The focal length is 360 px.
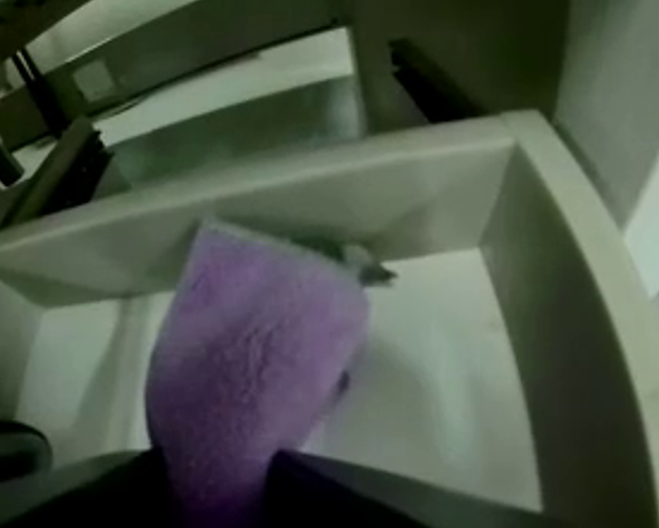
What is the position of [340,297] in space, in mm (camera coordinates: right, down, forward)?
(3, 10, 110)

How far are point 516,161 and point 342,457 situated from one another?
0.112m

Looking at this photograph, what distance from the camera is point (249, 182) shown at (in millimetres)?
113

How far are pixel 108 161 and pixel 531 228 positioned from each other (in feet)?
1.081

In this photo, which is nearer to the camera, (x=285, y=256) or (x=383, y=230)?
(x=285, y=256)

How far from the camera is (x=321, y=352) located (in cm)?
10.2

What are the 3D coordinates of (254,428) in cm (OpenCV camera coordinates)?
(-1.8, 4.2, 8.6)

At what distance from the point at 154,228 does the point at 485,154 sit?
0.378ft

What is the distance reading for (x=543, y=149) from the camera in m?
0.108

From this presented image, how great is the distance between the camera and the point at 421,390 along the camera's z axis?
131 mm

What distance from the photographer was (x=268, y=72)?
47.1 cm

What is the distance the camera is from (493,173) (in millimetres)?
121

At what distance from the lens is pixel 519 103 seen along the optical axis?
0.150 metres

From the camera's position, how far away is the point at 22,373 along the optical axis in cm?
13.9

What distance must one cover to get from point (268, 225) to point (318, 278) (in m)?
0.032

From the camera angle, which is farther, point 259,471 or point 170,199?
point 170,199

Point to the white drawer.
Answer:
(571, 299)

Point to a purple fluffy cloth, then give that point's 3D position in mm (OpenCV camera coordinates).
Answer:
(249, 345), at (-21, 22, 96)

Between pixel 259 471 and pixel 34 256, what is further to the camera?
pixel 34 256
